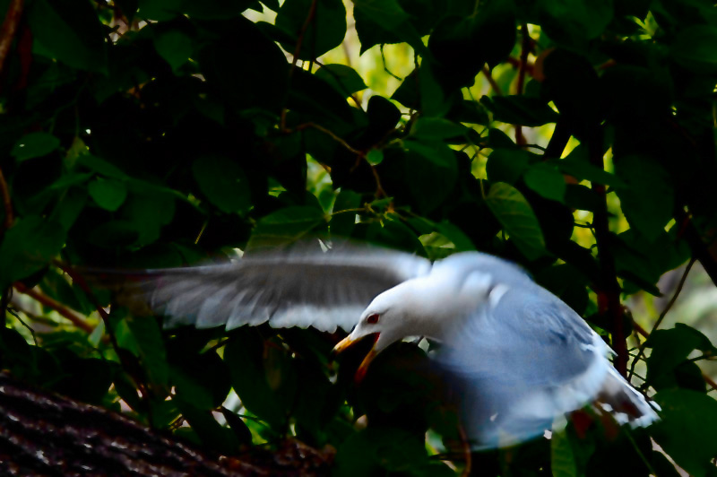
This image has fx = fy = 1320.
> So how far away from us is the seagull in this picture?
It's 1.71 metres away.
> I'd like the distance from the camera to point (x=12, y=122).
1.62 metres, roughly.
> What is the depth value of point (x=526, y=378)?
Around 1.54 metres.
> Along the viewing direction, how far away is point (x=354, y=163)?
About 1.76 metres.
> How far is point (x=228, y=142) from me, looking through this camera?
Depth: 1.69 metres.
> The seagull at pixel (x=430, y=303) is how far from point (x=228, y=142)?
I'd say 0.33 metres.
